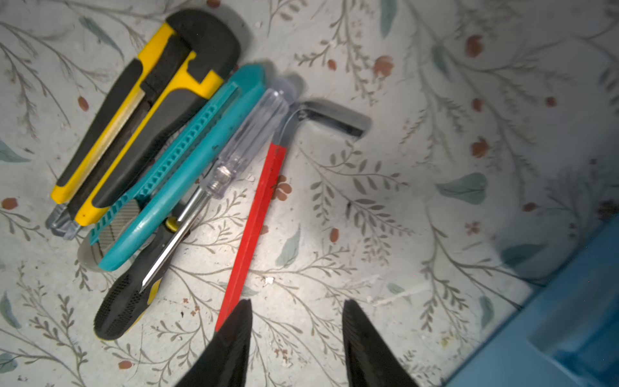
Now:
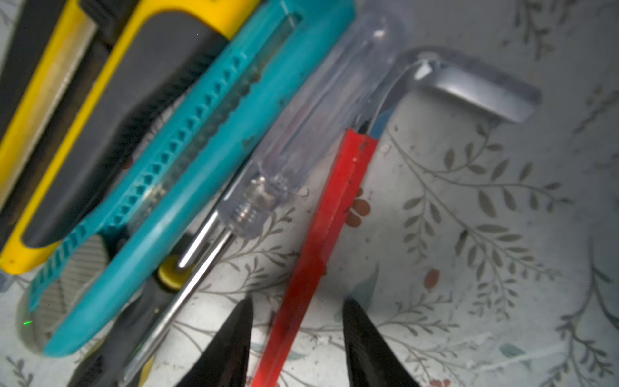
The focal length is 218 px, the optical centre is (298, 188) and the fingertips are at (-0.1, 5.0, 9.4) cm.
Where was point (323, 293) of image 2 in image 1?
[267, 245]
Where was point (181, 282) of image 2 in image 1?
[178, 228]
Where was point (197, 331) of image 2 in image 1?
[187, 273]
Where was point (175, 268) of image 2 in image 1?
[175, 221]
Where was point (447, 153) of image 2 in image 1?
[331, 155]
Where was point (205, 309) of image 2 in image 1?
[192, 257]
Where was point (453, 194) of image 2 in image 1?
[339, 180]
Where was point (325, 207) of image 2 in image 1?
[262, 186]
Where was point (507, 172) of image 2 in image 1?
[367, 167]
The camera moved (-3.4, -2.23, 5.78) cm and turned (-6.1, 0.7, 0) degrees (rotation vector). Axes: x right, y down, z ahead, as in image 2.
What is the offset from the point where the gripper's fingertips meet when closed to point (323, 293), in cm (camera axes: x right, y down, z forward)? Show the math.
Same point in image 1: (267, 245)
Lens distortion: small
With the camera's turn undone = (267, 245) rotated by (6.1, -0.7, 0) degrees = (265, 221)
Parallax in y = 221 - 293 = -72 px
Pixels from centre = 221 - 188 = 33 px
Depth = (focal length × move down - pixels from centre × move ahead) / parallax = (218 × (-2.23) - 33 × 5.78) / (-72) = (-486.14 - 190.74) / (-72) = -676.88 / (-72) = 9.4 cm
Right of the camera ≈ 1.1 cm
Down from the camera ≈ 4.3 cm
From the fingertips = (right, down, depth) - fingertips = (1.1, 4.3, 9.4) - (-0.1, 5.0, 9.4) = (1.2, -0.7, 0.0) cm
Is that point where the fingertips would close? yes
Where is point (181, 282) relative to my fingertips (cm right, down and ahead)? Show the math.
Same point in image 1: (178, 228)
Lens distortion: small
With the camera's turn undone = (178, 228) rotated by (6.1, -0.7, 0) degrees = (176, 205)
Parallax in y = 205 - 282 = -77 px
Pixels from centre = 205 - 188 = 17 px
Depth = (focal length × move down - pixels from centre × move ahead) / parallax = (218 × (-2.23) - 17 × 5.78) / (-77) = (-486.14 - 98.26) / (-77) = -584.4 / (-77) = 7.6 cm
Right of the camera ≈ -4.1 cm
Down from the camera ≈ 3.1 cm
From the fingertips = (right, down, depth) - fingertips = (-4.1, 3.1, 7.6) - (-0.1, 5.0, 9.4) = (-4.0, -1.9, -1.8) cm
Is that point where the fingertips would close? no
